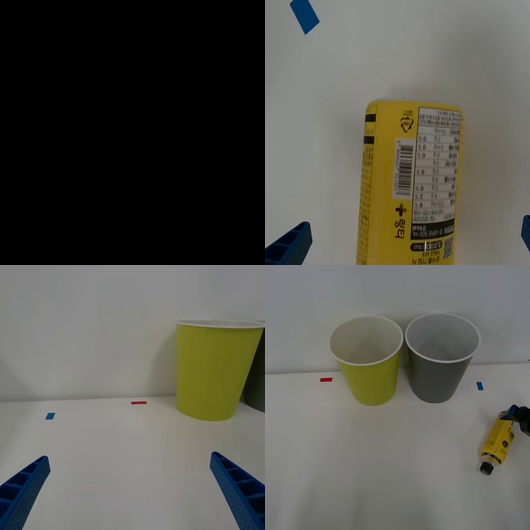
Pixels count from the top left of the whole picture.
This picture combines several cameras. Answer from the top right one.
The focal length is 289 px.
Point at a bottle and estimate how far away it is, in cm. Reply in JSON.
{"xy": [408, 246], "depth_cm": 15.8}
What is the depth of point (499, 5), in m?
0.204
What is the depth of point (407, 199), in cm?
15.8
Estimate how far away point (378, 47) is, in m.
0.237
